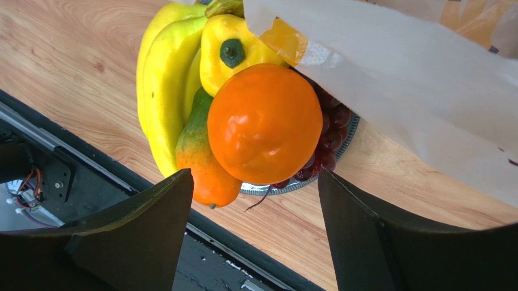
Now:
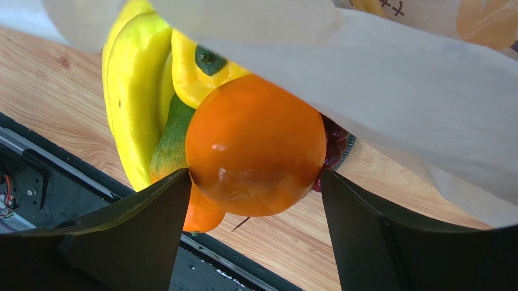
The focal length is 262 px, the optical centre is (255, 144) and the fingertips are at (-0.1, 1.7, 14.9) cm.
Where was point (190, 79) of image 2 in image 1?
[214, 71]
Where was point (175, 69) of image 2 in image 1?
[202, 63]
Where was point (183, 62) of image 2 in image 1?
[210, 56]
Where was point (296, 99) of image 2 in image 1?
[295, 76]
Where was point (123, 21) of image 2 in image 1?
[158, 28]
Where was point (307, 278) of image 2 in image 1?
[312, 268]
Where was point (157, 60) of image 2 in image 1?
[185, 60]
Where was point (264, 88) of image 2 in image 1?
[271, 71]
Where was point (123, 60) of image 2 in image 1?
[158, 58]
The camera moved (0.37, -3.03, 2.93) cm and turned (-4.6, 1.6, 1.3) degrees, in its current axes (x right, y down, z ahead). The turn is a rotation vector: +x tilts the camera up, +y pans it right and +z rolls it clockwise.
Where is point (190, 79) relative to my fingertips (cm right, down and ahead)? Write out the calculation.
In image 1: (214, 71)
Lens distortion: small
With the camera's turn undone = (214, 71) rotated by (4.6, -1.6, -1.3) degrees = (203, 48)
Shift in y = 48 - 79 = -31 px
Pixels from centre = 48 - 144 = -96 px
Depth = (focal length * move down - pixels from centre * move ahead) / shift = (262 * (-3.03) - (-96) * 2.93) / (-31) = (-793.86 - (-281.28)) / (-31) = -512.58 / (-31) = 16.5 cm
Right of the camera: about -4.2 cm
Down from the camera: about -4.2 cm
Offset = (right, down, depth) - fingertips = (-4.2, -4.2, 16.5) - (-0.1, 1.7, 14.9) = (-4.1, -5.9, 1.6) cm
Would the fingertips close on that exact spot? no
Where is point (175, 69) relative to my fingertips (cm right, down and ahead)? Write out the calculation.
In image 1: (202, 63)
Lens distortion: small
With the camera's turn undone = (202, 63) rotated by (4.6, -1.6, -1.3) degrees = (191, 40)
Shift in y = 40 - 69 = -29 px
Pixels from centre = 40 - 144 = -104 px
Depth = (focal length * move down - pixels from centre * move ahead) / shift = (262 * (-3.03) - (-104) * 2.93) / (-29) = (-793.86 - (-304.72)) / (-29) = -489.14 / (-29) = 16.9 cm
Right of the camera = (x - centre x) * depth / focal length = (175 - 255) * 16.9 / 262 = -5.2 cm
Down from the camera = (y - centre y) * depth / focal length = (69 - 144) * 16.9 / 262 = -4.8 cm
Offset = (right, down, depth) - fingertips = (-5.2, -4.8, 16.9) - (-0.1, 1.7, 14.9) = (-5.1, -6.5, 2.0) cm
Would the fingertips close on that exact spot? no
